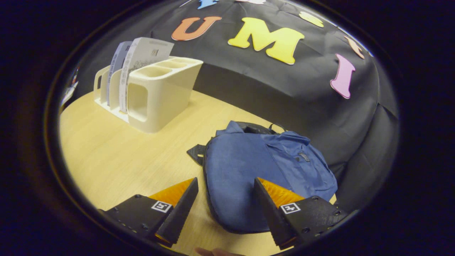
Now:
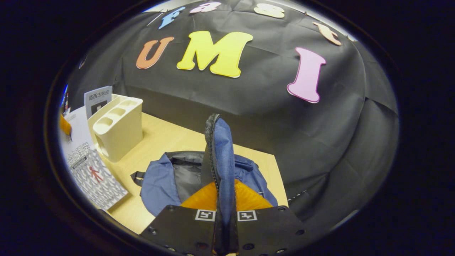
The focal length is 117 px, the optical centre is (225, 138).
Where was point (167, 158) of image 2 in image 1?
[239, 128]
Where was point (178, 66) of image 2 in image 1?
[230, 42]
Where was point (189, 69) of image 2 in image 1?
[243, 47]
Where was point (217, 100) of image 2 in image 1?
[271, 80]
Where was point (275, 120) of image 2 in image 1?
[317, 107]
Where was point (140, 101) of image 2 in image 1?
[200, 61]
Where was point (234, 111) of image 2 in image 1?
[288, 92]
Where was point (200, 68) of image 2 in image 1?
[256, 49]
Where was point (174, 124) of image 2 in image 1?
[215, 98]
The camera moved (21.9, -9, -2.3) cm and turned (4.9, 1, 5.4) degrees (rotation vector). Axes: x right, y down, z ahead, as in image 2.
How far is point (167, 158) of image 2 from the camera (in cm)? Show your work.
Same point in image 1: (239, 128)
Lens distortion: too large to triangulate
Depth ≈ 35.2 cm
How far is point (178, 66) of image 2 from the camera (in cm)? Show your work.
Same point in image 1: (230, 42)
Lens distortion: too large to triangulate
Depth ≈ 48.1 cm
